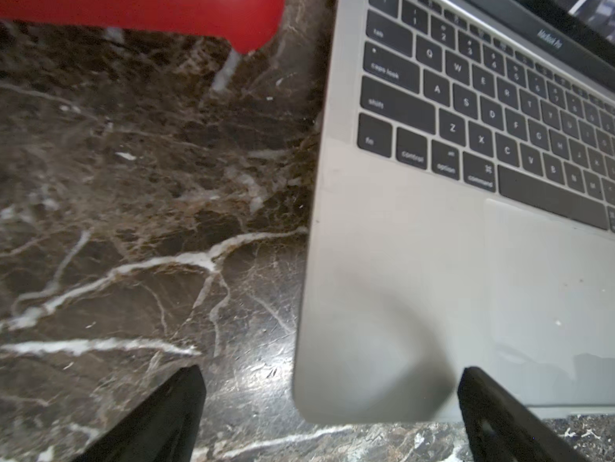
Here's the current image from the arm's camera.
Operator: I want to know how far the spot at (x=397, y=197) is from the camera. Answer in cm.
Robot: 10.7 centimeters
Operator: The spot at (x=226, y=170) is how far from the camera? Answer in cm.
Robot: 14.0 centimeters
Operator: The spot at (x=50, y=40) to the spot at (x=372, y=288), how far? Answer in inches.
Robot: 6.5 inches
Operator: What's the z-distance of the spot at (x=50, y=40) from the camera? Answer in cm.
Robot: 12.1 centimeters
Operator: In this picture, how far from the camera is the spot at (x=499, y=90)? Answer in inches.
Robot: 5.6 inches
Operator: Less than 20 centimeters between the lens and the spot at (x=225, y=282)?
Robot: yes
